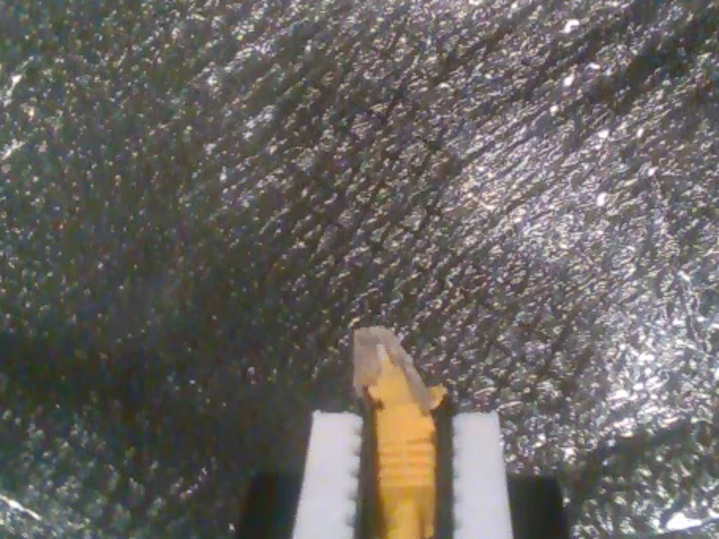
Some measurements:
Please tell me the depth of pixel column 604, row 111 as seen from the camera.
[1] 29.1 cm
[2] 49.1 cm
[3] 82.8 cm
[1] 29.1 cm
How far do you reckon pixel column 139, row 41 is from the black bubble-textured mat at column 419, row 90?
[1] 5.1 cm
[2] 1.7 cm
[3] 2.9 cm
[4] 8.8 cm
[4] 8.8 cm
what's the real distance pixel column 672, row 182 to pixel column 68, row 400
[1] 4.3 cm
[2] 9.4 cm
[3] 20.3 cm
[3] 20.3 cm
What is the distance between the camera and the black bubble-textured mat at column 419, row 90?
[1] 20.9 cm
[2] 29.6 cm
[2] 29.6 cm
